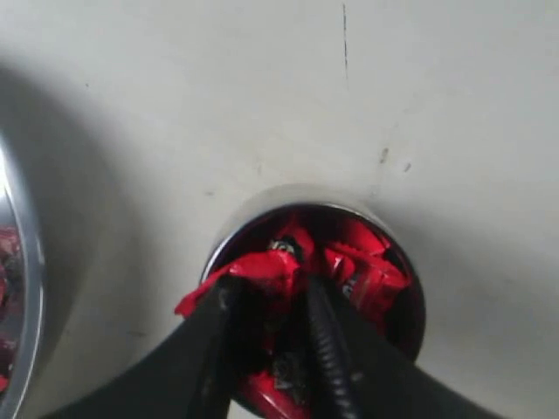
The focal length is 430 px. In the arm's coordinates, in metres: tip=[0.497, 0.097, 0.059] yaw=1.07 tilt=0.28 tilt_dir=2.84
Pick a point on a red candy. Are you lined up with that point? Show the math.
Red candy: pixel (266, 266)
Spot straight below the gripper: (275, 305)
Gap right in the image ≈ -0.003 m
Gap up in the image ≈ 0.011 m
Image right, in the arm's axes = (cos(yaw), sin(yaw)) = (cos(1.07), sin(1.07)) = (0.480, 0.877)
Image up, in the arm's axes = (-sin(yaw), cos(yaw)) = (-0.877, 0.480)
Move = gap right · image right + gap up · image up = -0.003 · (0.480, 0.877) + 0.011 · (-0.877, 0.480) = (-0.011, 0.003) m
Target = tip + move = (0.497, 0.097) + (-0.011, 0.003) = (0.486, 0.100) m
Length of the move = √((-0.011)² + 0.003²) = 0.011 m
Lined up (within 0.02 m)? 0.011 < 0.02, so yes
